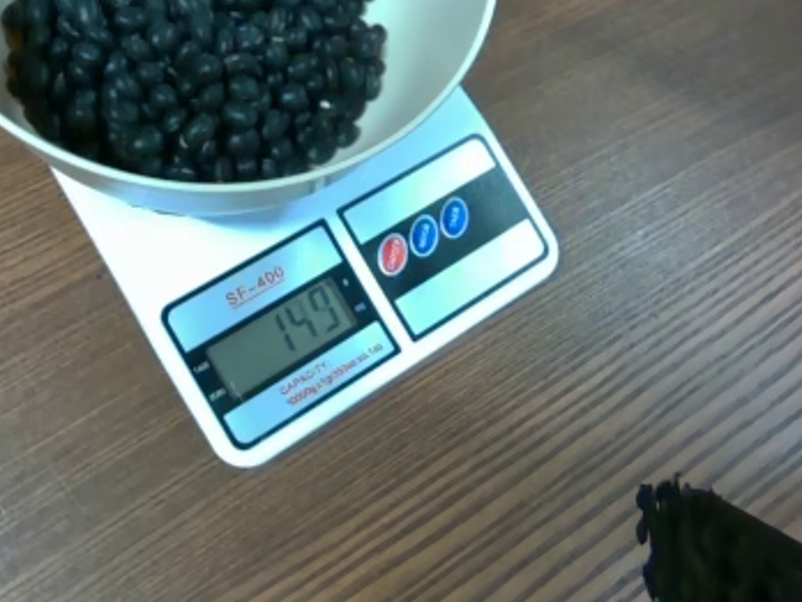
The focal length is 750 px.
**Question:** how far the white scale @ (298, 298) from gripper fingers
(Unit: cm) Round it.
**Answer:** 17

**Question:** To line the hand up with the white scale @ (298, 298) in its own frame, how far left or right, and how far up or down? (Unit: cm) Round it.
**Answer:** left 1; down 6

